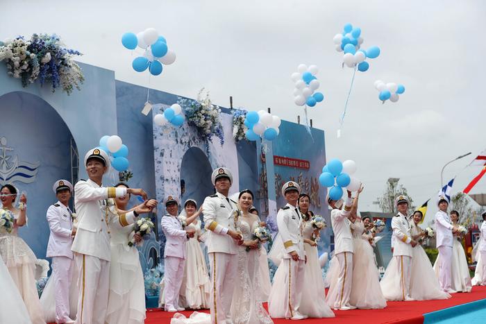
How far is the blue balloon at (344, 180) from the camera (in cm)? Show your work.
Edges: (335, 180), (350, 180)
Physical span ≈ 20.1 cm
Span in the image = 350 - 335 = 15 px
Focal length ≈ 700 px
Depth = focal length × physical span / span in the image = 700 × 20.1 / 15 = 938.0 cm
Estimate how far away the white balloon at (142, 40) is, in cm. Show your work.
Edges: (139, 32), (143, 49)
Physical span ≈ 28.2 cm
Span in the image = √((143 - 139)² + (49 - 32)²) = 17 px
Depth = focal length × physical span / span in the image = 700 × 28.2 / 17 = 1161.2 cm
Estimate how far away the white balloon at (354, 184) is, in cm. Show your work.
Edges: (357, 178), (350, 191)
Physical span ≈ 19.7 cm
Span in the image = √((357 - 350)² + (191 - 178)²) = 15 px
Depth = focal length × physical span / span in the image = 700 × 19.7 / 15 = 919.3 cm
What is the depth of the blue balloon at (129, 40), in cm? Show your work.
Edges: (129, 32), (130, 49)
Physical span ≈ 28.4 cm
Span in the image = √((130 - 129)² + (49 - 32)²) = 17 px
Depth = focal length × physical span / span in the image = 700 × 28.4 / 17 = 1169.4 cm
